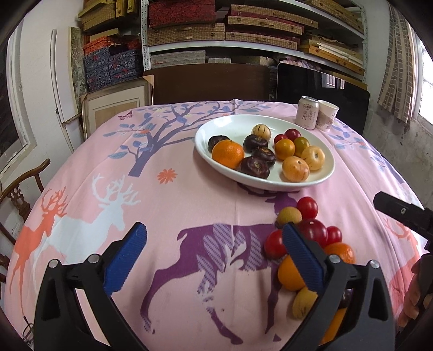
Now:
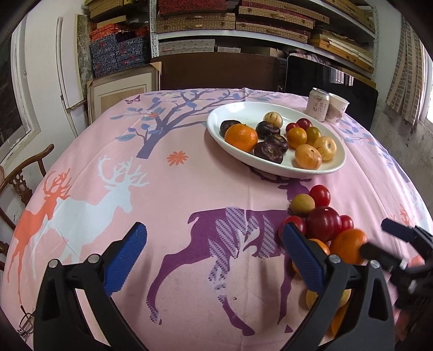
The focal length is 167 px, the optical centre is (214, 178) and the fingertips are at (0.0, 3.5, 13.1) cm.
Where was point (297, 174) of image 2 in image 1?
[283, 188]
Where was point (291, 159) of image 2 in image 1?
[279, 171]
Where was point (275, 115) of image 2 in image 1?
[263, 128]
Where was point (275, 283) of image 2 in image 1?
[261, 295]
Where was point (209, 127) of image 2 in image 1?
[196, 143]
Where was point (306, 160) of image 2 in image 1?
[292, 173]
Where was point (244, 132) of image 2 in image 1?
[229, 148]
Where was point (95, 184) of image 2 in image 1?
[90, 203]
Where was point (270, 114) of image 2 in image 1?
[258, 127]
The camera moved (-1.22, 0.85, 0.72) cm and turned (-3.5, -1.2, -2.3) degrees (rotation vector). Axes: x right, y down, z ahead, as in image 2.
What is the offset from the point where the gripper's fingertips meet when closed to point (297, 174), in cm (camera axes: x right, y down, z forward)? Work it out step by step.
Match in image 1: (283, 188)
Lens distortion: too large to triangulate
Depth ≈ 18.5 cm
Right of the camera ≈ 10.1 cm
Down from the camera ≈ -0.4 cm
From the fingertips = (right, down, depth) - fingertips = (10.1, -0.4, 18.5) - (0.0, 3.5, 13.1) = (10.1, -3.9, 5.4) cm
Between the fingers? no
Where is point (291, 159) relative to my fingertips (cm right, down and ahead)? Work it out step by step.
Match in image 1: (279, 171)
Lens distortion: small
Corrected for the turn = (279, 171) rotated by (3.5, 1.2, 2.3) degrees = (284, 163)
Parallax in x = 284 - 291 = -7 px, too small to triangulate
Depth ≈ 23.9 cm
Right of the camera ≈ 12.1 cm
Down from the camera ≈ -2.9 cm
From the fingertips = (right, down, depth) - fingertips = (12.1, -2.9, 23.9) - (0.0, 3.5, 13.1) = (12.1, -6.4, 10.8) cm
Between the fingers? no
